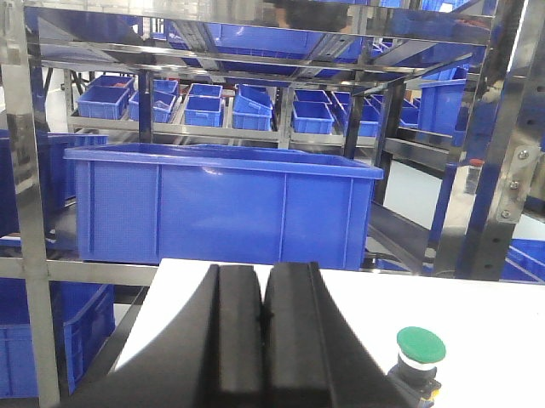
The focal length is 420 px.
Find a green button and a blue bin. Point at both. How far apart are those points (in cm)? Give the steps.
Green button: pixel (421, 347), depth ≈ 33.9 cm
Blue bin: pixel (221, 208), depth ≈ 61.9 cm
Offset across the image ≈ 20.9 cm
Depth offset = 61.9 − 33.9 = 28.0 cm
Straight-line distance = √(offset across the image² + depth offset²) = √(20.9² + 28.0²) = 34.9 cm
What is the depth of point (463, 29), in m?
0.552
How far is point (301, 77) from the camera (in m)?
1.096
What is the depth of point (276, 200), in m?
0.618
